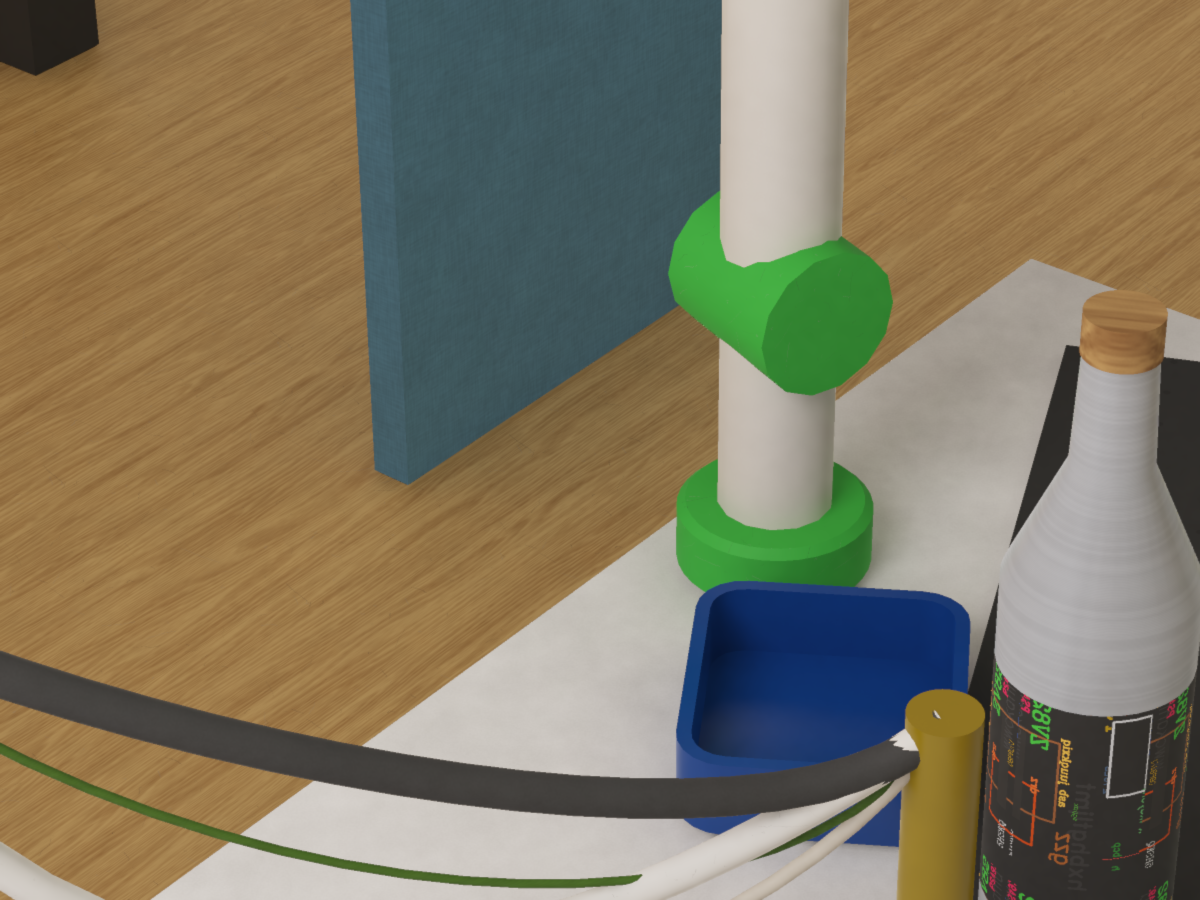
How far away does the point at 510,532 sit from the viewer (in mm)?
3289

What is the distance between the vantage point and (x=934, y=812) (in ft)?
3.839

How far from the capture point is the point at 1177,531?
50.12 inches

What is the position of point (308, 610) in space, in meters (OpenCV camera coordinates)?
(-0.266, 0.147, 3.186)

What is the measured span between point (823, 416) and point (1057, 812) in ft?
1.016

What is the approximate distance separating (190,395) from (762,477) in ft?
6.486

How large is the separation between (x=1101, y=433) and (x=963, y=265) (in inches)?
97.32

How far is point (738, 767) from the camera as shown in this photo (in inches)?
56.80

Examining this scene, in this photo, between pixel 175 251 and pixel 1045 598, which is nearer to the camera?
pixel 1045 598

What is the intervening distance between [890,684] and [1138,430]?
327 mm

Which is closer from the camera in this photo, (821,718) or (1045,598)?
(1045,598)

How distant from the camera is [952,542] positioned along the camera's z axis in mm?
1648

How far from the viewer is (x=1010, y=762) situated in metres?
1.318

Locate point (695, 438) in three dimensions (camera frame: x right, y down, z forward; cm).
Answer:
(9.4, -1.1, 342.3)

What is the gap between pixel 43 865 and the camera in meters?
2.887

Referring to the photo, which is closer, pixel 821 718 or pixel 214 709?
pixel 821 718

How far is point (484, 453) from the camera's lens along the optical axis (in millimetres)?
3403
